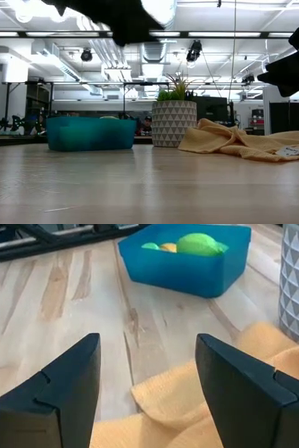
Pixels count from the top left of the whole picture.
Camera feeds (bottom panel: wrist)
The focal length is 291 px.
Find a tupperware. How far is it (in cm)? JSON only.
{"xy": [187, 261], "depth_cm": 40.2}
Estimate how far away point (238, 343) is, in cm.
27.7
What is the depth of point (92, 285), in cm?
51.8
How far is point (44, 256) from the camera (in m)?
0.712
